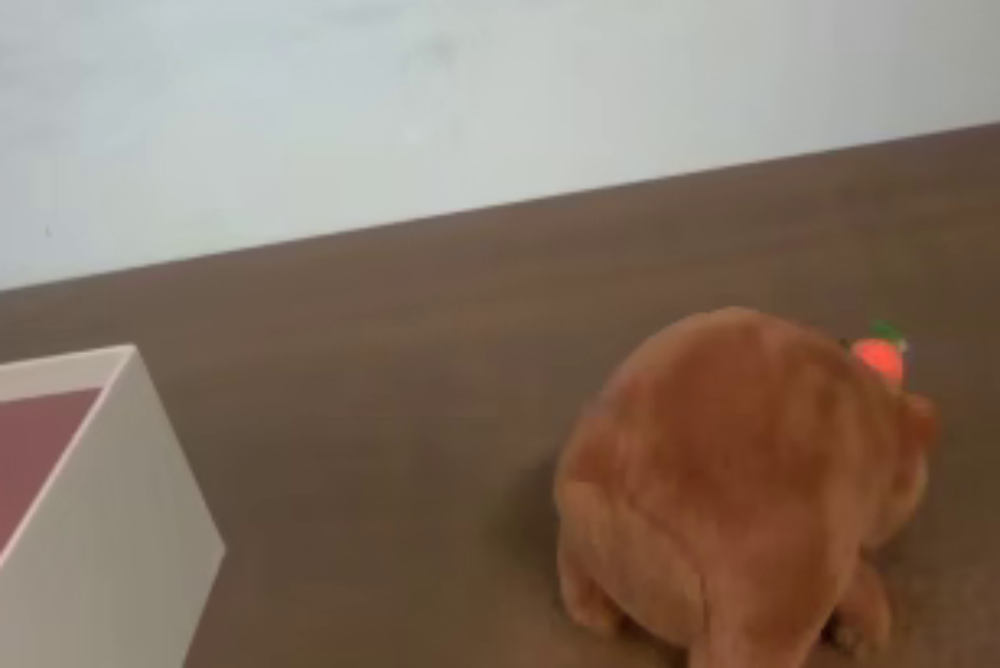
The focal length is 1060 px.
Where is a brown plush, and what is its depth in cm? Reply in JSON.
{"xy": [741, 470], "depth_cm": 27.6}
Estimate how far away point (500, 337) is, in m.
0.504
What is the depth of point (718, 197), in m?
0.586
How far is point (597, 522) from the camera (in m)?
0.293
